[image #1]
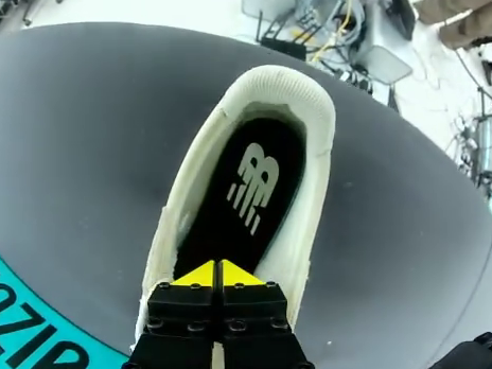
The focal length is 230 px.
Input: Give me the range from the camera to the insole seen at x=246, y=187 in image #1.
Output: Roughly 15.0 cm
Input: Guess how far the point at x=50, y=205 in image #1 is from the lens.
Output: Roughly 18.3 cm
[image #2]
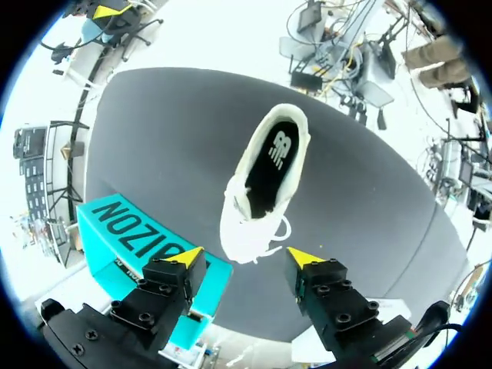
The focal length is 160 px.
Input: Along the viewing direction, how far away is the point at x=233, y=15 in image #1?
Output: Roughly 80.2 cm
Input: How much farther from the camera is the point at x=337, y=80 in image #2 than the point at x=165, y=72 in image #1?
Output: 54.4 cm
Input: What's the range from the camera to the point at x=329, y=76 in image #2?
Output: Roughly 74.0 cm
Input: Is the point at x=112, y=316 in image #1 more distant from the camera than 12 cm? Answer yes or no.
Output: Yes
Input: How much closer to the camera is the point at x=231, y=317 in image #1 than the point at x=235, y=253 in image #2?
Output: 20.5 cm
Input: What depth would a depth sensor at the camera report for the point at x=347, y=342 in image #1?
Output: Roughly 21.3 cm
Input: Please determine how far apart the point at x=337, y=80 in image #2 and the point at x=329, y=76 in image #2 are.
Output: Roughly 5.4 cm
